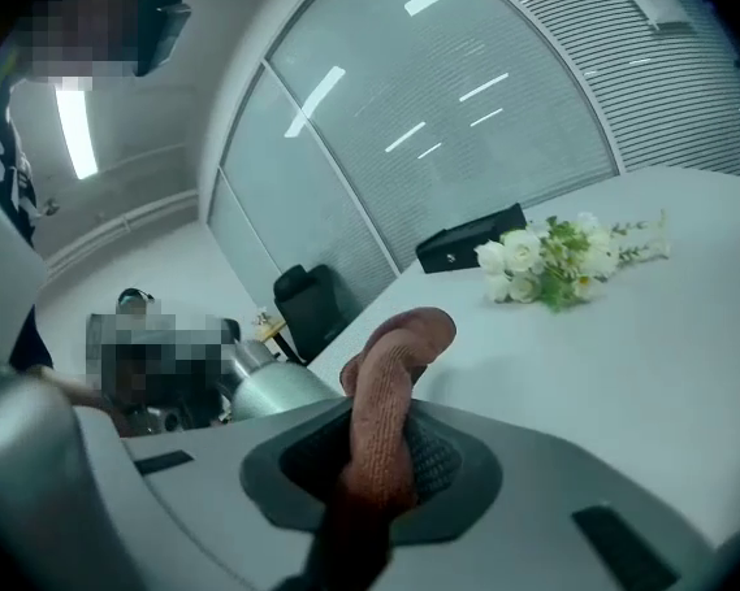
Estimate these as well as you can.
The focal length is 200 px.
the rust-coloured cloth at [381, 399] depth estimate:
0.08 m
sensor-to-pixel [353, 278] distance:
1.29 m
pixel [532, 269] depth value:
0.16 m
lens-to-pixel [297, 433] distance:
0.06 m
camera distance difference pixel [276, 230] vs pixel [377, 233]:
0.44 m
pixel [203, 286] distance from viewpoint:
2.06 m
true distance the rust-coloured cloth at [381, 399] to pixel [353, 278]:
1.22 m
